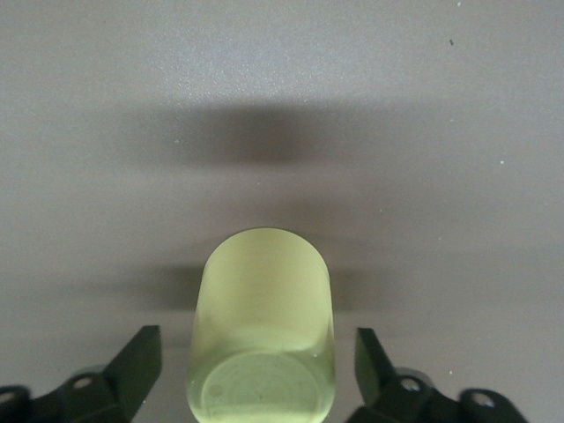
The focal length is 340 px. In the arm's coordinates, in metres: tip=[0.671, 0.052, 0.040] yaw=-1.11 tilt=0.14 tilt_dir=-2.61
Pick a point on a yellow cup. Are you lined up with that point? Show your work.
Yellow cup: at (263, 345)
Going straight down, the gripper lands at: (261, 337)
Offset right in the image ~ 0.003 m
Offset up in the image ~ 0.024 m (measured parallel to the ground, though from here the point appears below the landing spot)
Image right, in the arm's axes = (cos(yaw), sin(yaw)) = (cos(-1.11), sin(-1.11)) = (0.445, -0.896)
Image up, in the arm's axes = (-sin(yaw), cos(yaw)) = (0.896, 0.445)
Move = offset right * image right + offset up * image up = 0.003 * (0.445, -0.896) + 0.024 * (0.896, 0.445) = (0.023, 0.008) m
New position = tip + move = (0.671, 0.052) + (0.023, 0.008) = (0.694, 0.060) m
Distance to move = sqrt(0.023**2 + 0.008**2) = 0.024 m
Lined up (within 0.02 m)? 0.024 >= 0.02, so no
